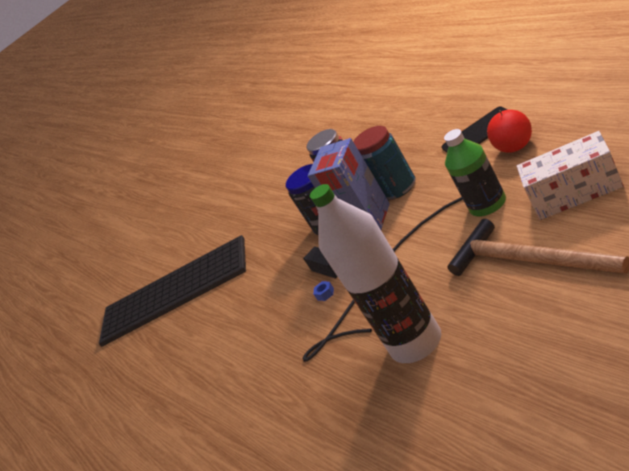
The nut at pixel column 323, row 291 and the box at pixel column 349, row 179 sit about 0.2 meters from each other.
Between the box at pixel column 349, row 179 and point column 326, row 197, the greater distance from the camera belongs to the box at pixel column 349, row 179.
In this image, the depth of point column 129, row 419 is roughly 1.5 meters.
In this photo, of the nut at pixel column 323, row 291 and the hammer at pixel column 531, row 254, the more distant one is the nut.
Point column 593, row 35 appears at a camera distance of 1.7 meters.
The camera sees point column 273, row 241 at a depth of 1.8 meters.
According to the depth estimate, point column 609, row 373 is 1.1 meters from the camera.
